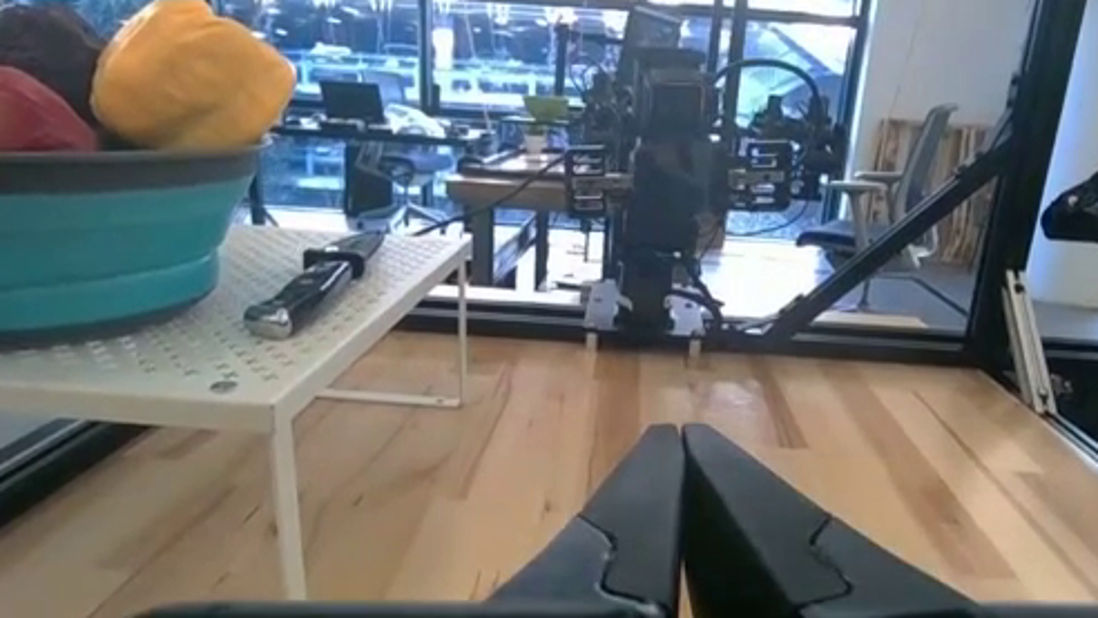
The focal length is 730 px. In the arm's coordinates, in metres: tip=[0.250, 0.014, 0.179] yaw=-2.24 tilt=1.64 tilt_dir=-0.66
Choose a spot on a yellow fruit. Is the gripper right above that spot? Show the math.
Yellow fruit: at (190, 74)
Going straight down, the gripper lands: below the image
Gap right in the image ≈ -0.203 m
Gap up in the image ≈ 0.227 m
Image right, in the arm's axes = (cos(yaw), sin(yaw)) = (cos(-2.24), sin(-2.24)) = (-0.620, -0.784)
Image up, in the arm's axes = (-sin(yaw), cos(yaw)) = (0.784, -0.620)
Move = gap right × image right + gap up × image up = -0.203 × (-0.620, -0.784) + 0.227 × (0.784, -0.620) = (0.304, 0.018) m
New position = tip + move = (0.250, 0.014) + (0.304, 0.018) = (0.554, 0.032) m
Length of the move = √(0.304² + 0.018²) = 0.305 m
Lined up (within 0.02 m)? 0.305 ≥ 0.02, so no
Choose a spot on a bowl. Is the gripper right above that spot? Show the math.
Bowl: at (39, 235)
Going straight down, the gripper lands: below the image
Gap right in the image ≈ -0.224 m
Gap up in the image ≈ 0.157 m
Image right, in the arm's axes = (cos(yaw), sin(yaw)) = (cos(-2.24), sin(-2.24)) = (-0.620, -0.784)
Image up, in the arm's axes = (-sin(yaw), cos(yaw)) = (0.784, -0.620)
Move = gap right × image right + gap up × image up = -0.224 × (-0.620, -0.784) + 0.157 × (0.784, -0.620) = (0.262, 0.078) m
New position = tip + move = (0.250, 0.014) + (0.262, 0.078) = (0.512, 0.092) m
Length of the move = √(0.262² + 0.078²) = 0.273 m
Lined up (within 0.02 m)? 0.273 ≥ 0.02, so no
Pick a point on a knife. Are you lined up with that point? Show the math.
Knife: at (318, 286)
Going straight down, the gripper lands: below the image
Gap right in the image ≈ -0.164 m
Gap up in the image ≈ 0.256 m
Image right, in the arm's axes = (cos(yaw), sin(yaw)) = (cos(-2.24), sin(-2.24)) = (-0.620, -0.784)
Image up, in the arm's axes = (-sin(yaw), cos(yaw)) = (0.784, -0.620)
Move = gap right × image right + gap up × image up = -0.164 × (-0.620, -0.784) + 0.256 × (0.784, -0.620) = (0.302, -0.030) m
New position = tip + move = (0.250, 0.014) + (0.302, -0.030) = (0.552, -0.016) m
Length of the move = √(0.302² + (-0.030)²) = 0.303 m
Lined up (within 0.02 m)? 0.303 ≥ 0.02, so no
